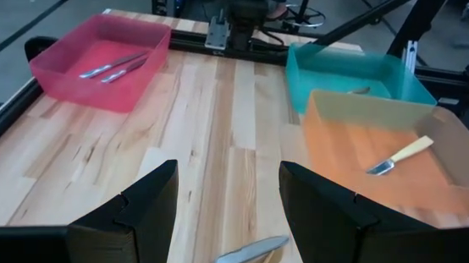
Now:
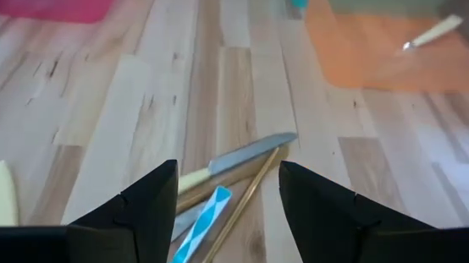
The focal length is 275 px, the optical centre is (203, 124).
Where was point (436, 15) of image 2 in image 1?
[414, 132]
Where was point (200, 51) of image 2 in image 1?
[213, 149]
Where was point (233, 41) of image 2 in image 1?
[241, 142]
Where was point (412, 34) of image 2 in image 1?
[392, 148]
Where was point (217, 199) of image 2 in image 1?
out of view
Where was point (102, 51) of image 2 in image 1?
[132, 141]
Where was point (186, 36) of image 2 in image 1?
[202, 133]
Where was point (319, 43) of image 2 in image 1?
[313, 153]
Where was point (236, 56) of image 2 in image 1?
[243, 156]
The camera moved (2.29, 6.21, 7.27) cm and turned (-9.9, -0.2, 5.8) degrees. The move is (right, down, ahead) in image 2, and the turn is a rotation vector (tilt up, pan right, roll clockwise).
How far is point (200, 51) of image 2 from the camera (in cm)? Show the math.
Same point in image 1: (213, 149)
Lens distortion: small
Without the rotation = (213, 149) rotated by (9.9, 0.2, -5.8) degrees = (214, 100)
Parallax in y = 100 − 51 = 49 px
Pixels from centre = 100 − 124 = -24 px
Depth = (focal length × move down − pixels from centre × move ahead) ÷ parallax = (275 × 6.21 − (-24) × 7.27) ÷ 49 = (1707.75 − (-174.48)) ÷ 49 = 1882.23 ÷ 49 = 38.4 cm
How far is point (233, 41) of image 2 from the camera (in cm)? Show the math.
Same point in image 1: (241, 142)
Lens distortion: small
Without the rotation = (241, 142) rotated by (9.9, 0.2, -5.8) degrees = (241, 90)
Parallax in y = 90 − 41 = 49 px
Pixels from centre = 90 − 124 = -34 px
Depth = (focal length × move down − pixels from centre × move ahead) ÷ parallax = (275 × 6.21 − (-34) × 7.27) ÷ 49 = (1707.75 − (-247.18)) ÷ 49 = 1954.93 ÷ 49 = 39.9 cm
